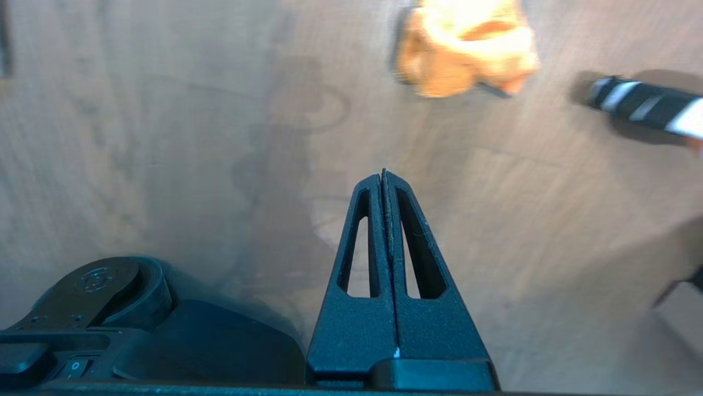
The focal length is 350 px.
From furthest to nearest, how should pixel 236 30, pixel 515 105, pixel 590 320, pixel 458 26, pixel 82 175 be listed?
pixel 590 320, pixel 82 175, pixel 515 105, pixel 236 30, pixel 458 26

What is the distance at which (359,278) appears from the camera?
1.655 ft

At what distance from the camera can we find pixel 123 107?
0.403 metres

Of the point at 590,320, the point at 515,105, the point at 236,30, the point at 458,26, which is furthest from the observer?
the point at 590,320

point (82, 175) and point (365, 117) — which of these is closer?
point (365, 117)

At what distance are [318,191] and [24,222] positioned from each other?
40.3cm

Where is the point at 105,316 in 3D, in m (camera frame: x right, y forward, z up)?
(-0.279, 0.400, -0.137)

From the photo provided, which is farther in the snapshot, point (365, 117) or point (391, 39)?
point (365, 117)

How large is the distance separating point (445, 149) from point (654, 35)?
9.59 inches

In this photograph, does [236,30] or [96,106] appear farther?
[96,106]

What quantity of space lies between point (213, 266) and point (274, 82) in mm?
273

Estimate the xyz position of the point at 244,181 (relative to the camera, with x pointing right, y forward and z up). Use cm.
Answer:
(-13.2, 44.1, 2.0)

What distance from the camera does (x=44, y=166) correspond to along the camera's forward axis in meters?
0.438

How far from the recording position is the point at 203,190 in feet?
1.469

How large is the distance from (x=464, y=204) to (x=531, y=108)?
0.136 meters

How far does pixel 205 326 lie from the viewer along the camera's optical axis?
439 millimetres

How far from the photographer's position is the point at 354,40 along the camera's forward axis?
36.9cm

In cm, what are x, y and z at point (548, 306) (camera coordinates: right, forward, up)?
(30.2, 52.9, -16.6)

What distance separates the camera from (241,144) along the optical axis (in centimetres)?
42.0

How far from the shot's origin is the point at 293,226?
46.9 cm

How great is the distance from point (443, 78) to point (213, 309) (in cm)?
41.8

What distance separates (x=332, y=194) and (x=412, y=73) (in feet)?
0.579

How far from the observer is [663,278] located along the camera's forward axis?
504mm
